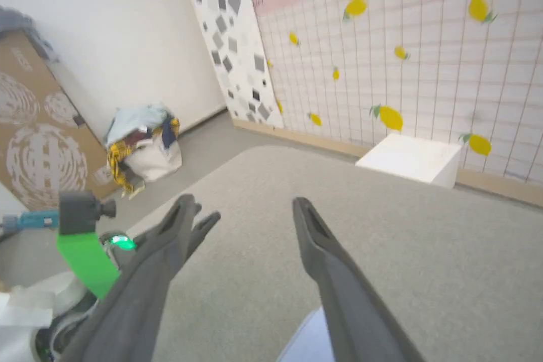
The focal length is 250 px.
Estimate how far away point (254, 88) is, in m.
1.414
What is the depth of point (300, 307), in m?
0.273
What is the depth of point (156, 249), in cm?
7.9
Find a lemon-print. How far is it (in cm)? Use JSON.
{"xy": [389, 114], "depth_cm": 85.9}
